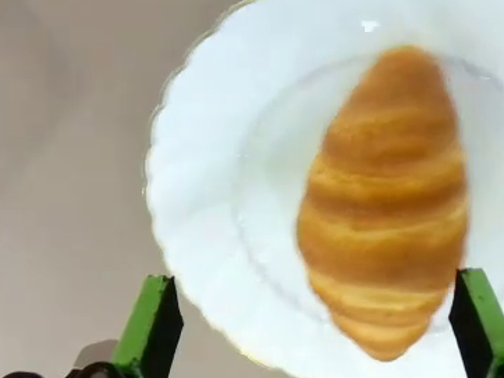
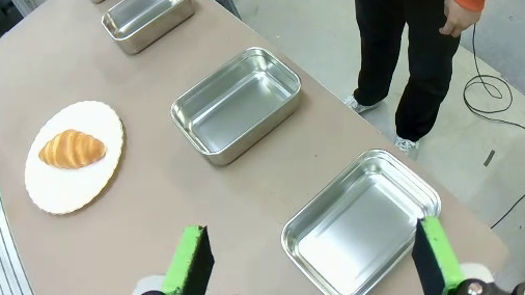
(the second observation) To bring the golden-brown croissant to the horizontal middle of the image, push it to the right.
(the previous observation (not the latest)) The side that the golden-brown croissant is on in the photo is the right.
